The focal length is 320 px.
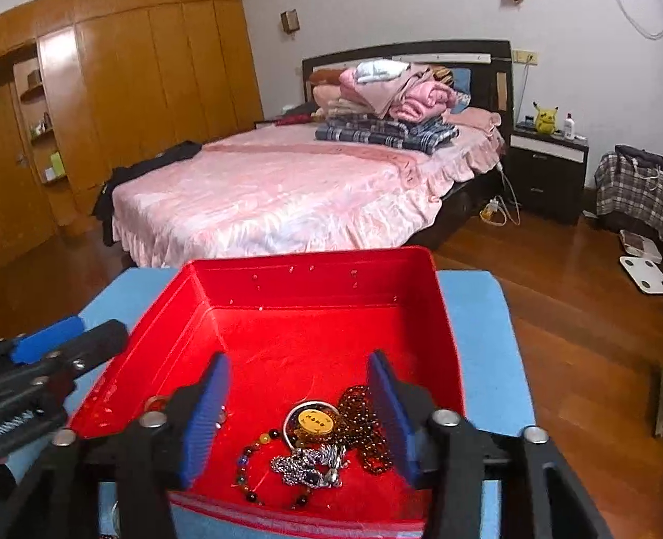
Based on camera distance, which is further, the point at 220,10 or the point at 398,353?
the point at 220,10

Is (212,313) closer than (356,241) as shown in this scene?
Yes

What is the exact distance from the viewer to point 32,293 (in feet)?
5.08

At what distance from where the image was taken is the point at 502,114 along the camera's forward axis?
170.4 centimetres

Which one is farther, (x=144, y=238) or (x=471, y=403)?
(x=144, y=238)

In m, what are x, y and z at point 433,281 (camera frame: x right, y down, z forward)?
(0.080, 0.009, 0.245)

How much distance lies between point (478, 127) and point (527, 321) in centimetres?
119.9

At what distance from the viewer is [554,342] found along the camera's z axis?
845mm

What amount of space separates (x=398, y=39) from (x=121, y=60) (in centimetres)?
248.9

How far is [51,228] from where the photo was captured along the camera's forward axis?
235.8 cm

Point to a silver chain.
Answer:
(309, 466)

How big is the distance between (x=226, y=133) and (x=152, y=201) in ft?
8.68

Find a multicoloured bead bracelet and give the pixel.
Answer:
[254,471]

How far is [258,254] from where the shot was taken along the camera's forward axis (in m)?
0.71

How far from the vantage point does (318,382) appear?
0.840 ft

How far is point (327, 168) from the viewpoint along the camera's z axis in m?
1.01

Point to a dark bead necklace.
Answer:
(363, 424)

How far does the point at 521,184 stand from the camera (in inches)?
61.68

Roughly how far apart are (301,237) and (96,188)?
2.72 meters

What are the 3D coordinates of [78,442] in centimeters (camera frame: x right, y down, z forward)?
(-6.3, 4.5, 5.3)
